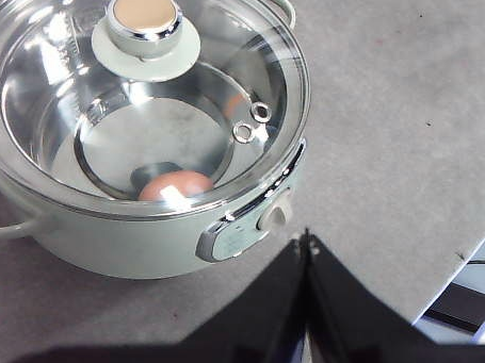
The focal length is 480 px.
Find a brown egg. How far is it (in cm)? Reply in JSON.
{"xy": [189, 182], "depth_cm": 36.7}
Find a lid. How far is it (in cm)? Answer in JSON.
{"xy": [132, 113], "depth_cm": 47.2}
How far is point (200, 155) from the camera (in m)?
0.455
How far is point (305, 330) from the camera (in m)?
0.124
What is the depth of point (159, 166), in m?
0.438
